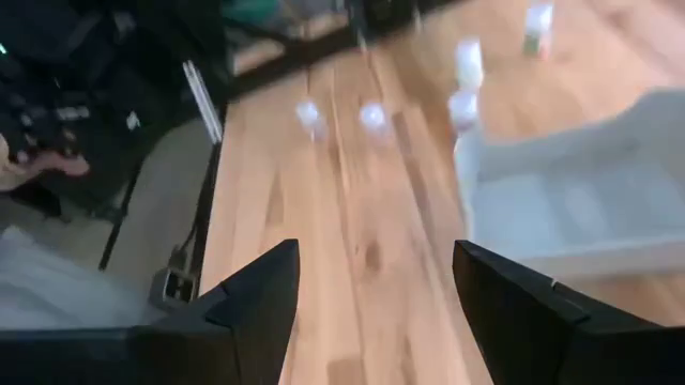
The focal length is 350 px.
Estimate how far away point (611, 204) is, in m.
0.325
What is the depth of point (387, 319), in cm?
35.0
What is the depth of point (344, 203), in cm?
46.6
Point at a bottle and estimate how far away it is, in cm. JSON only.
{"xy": [467, 52], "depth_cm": 46.6}
